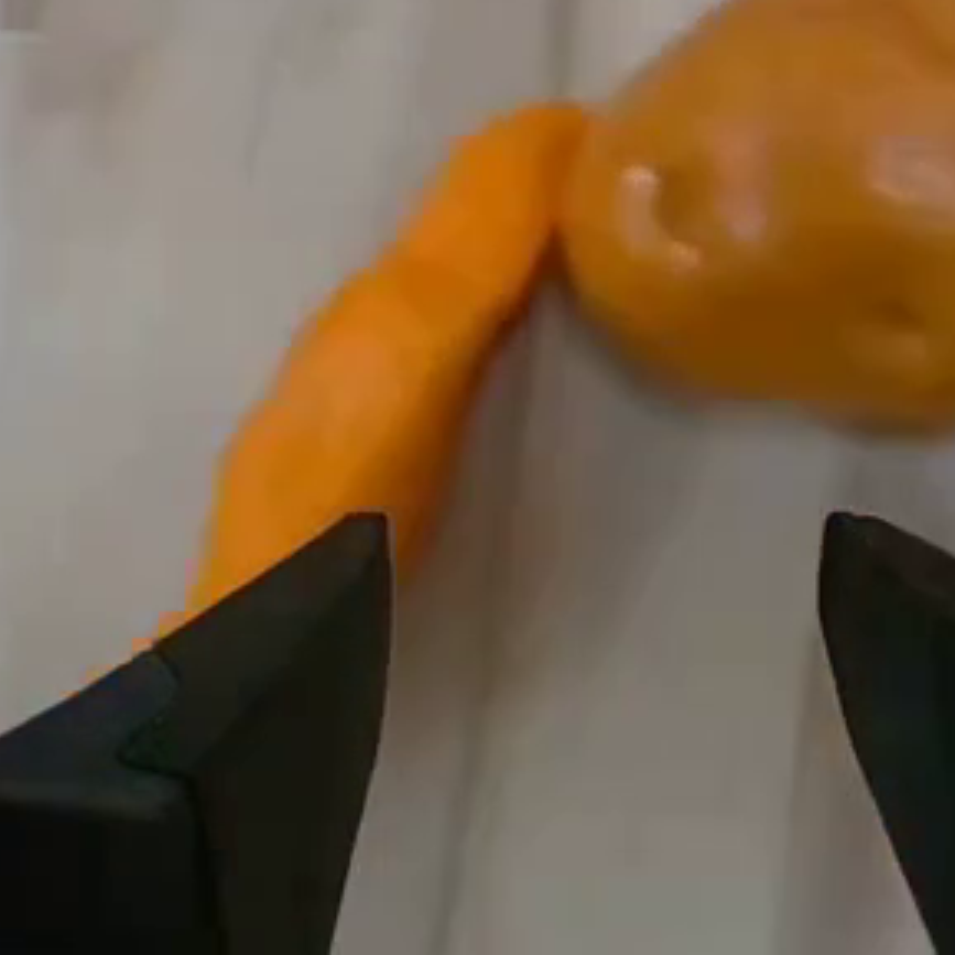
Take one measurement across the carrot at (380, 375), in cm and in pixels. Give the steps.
Physical size ≈ 3.0 cm
Edge pixels: (296, 338), (468, 415)
Size in pixels = sqrt((468 - 296)^2 + (415 - 338)^2) = 188 px
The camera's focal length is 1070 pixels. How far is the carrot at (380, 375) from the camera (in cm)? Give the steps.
Depth = focal length * physical size / size in pixels = 1070 * 3.0 / 188 = 17.1 cm
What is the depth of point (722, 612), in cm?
18.2
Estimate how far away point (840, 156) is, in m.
0.133
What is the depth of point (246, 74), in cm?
20.8
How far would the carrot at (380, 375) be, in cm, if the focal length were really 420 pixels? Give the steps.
Depth = focal length * physical size / size in pixels = 420 * 3.0 / 188 = 6.7 cm
